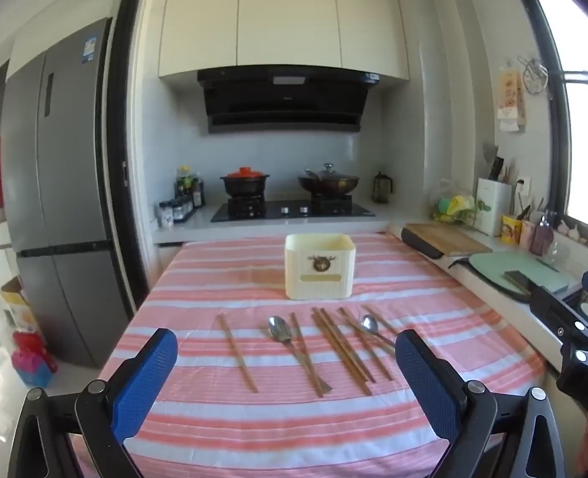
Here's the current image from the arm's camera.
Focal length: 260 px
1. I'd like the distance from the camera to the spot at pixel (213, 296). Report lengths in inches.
24.1 inches
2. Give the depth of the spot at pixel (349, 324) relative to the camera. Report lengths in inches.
20.1 inches
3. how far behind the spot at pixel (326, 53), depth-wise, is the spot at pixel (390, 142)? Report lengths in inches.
16.7 inches
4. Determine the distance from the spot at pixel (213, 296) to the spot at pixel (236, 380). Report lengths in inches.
11.2 inches
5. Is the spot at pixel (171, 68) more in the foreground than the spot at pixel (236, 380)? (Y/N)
N
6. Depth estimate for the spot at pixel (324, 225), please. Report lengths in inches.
42.0 inches
